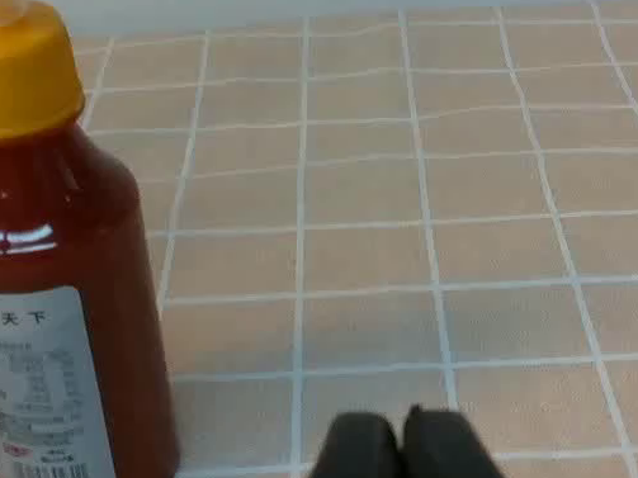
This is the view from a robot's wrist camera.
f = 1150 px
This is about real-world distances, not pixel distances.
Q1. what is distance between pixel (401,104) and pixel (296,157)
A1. 6.0 centimetres

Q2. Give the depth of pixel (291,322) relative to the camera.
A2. 38.2 centimetres

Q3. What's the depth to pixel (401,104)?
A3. 49.6 centimetres

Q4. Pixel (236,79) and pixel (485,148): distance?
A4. 12.4 centimetres

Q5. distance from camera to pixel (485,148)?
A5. 46.3 centimetres

